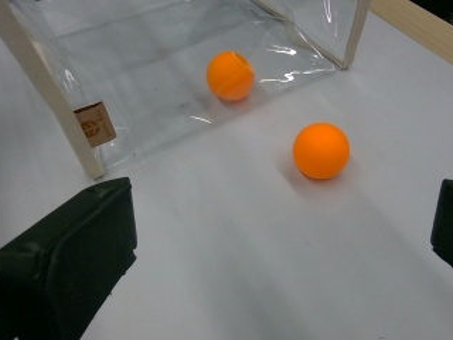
Judged by actual dimensions rather than image size, the smaller of the orange plastic ball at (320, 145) and the small tan label is the small tan label.
The orange plastic ball sits, compared with the small tan label, to the right in the photo.
